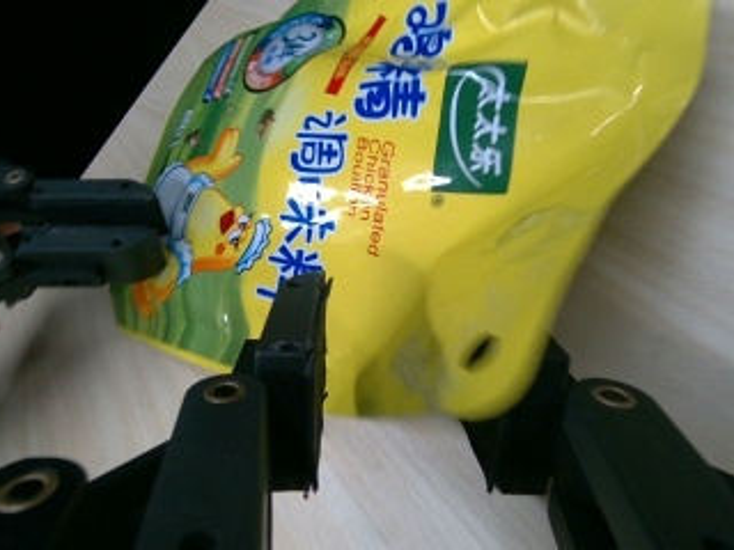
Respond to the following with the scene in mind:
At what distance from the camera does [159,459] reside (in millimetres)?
65

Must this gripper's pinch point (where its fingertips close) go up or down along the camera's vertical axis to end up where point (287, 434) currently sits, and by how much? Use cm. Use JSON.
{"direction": "down", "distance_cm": 1.7}

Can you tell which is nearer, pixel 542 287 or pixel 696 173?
pixel 542 287

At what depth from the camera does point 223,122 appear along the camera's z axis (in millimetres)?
177

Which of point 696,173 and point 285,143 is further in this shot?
point 285,143

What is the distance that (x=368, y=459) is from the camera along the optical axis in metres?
0.124

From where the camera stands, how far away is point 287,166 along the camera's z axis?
146mm

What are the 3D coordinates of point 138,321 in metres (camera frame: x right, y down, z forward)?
(-0.090, 0.019, 0.192)

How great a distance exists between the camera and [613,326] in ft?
0.344

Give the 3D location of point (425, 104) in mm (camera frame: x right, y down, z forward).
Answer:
(15, -43, 127)

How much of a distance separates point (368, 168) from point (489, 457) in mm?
80

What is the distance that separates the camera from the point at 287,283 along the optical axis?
0.304 feet

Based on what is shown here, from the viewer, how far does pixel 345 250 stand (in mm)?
123

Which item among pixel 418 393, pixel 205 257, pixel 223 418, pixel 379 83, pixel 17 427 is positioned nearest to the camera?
pixel 223 418

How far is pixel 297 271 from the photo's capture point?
0.139m

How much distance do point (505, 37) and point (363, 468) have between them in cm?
11.1

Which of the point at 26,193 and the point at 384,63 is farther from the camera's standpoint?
the point at 26,193

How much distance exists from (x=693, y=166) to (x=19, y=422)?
28.3 cm

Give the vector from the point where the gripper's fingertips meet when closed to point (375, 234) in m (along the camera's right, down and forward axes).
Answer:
(-0.001, -0.016, 0.009)

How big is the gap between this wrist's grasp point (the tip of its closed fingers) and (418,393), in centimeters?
2.2

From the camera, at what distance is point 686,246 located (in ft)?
0.338

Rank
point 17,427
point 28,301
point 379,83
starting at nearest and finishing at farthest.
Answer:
point 379,83 → point 17,427 → point 28,301

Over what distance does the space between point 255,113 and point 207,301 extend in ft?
0.213

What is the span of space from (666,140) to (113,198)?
16.3cm

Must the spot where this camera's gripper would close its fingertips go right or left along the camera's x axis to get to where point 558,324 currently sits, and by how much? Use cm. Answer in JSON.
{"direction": "right", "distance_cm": 3.9}

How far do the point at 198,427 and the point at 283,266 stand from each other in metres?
0.084

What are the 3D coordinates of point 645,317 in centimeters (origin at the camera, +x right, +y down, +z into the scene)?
(5.5, 0.8, 10.2)
